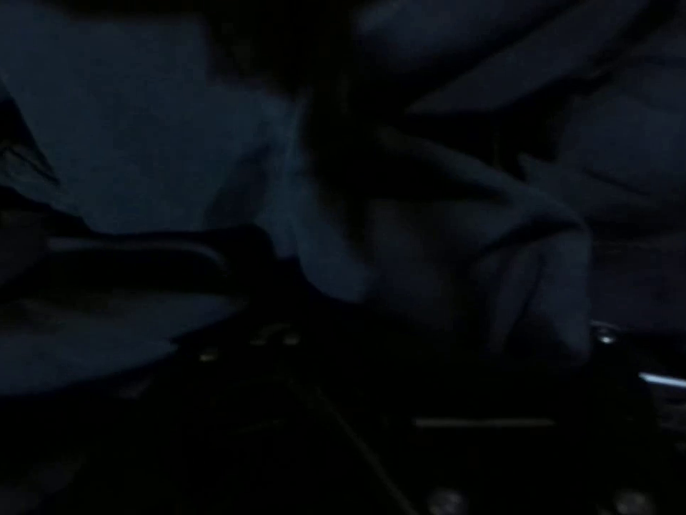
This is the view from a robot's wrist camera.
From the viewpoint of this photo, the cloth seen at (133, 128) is 12.9 centimetres away.
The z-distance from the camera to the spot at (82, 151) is 13.0 centimetres.
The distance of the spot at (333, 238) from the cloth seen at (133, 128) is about 5.7 centimetres.
